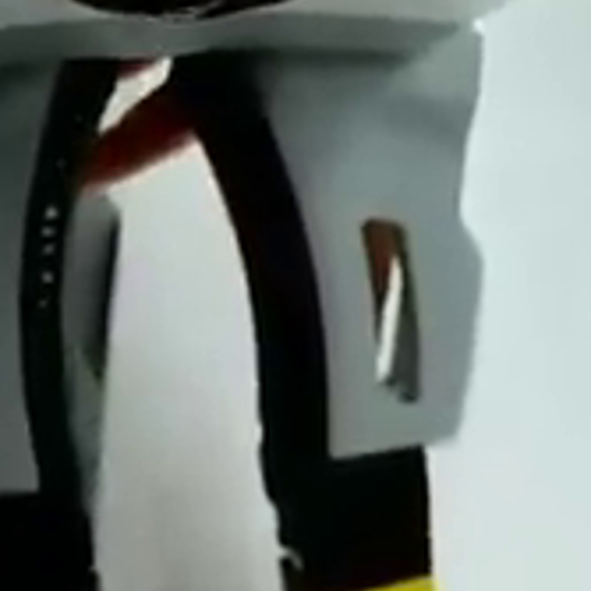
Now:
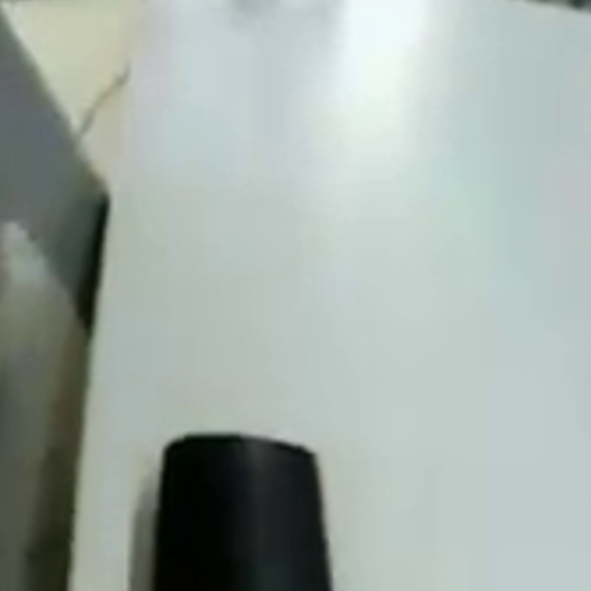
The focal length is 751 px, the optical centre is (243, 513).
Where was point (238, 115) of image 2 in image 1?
hidden
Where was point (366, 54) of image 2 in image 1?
hidden
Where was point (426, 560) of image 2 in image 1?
out of view
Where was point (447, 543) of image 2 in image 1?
out of view
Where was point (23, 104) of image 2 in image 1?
hidden
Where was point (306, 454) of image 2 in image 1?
out of view
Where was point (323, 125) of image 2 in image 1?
hidden
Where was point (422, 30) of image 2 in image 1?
out of view
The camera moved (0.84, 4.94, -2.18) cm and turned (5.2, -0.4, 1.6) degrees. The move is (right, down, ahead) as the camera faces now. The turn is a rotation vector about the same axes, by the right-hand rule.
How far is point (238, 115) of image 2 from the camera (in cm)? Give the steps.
Match in image 1: hidden, so can't triangulate
Estimated depth ≈ 33.1 cm
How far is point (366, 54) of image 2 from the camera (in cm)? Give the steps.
Match in image 1: hidden, so can't triangulate
Estimated depth ≈ 41.5 cm
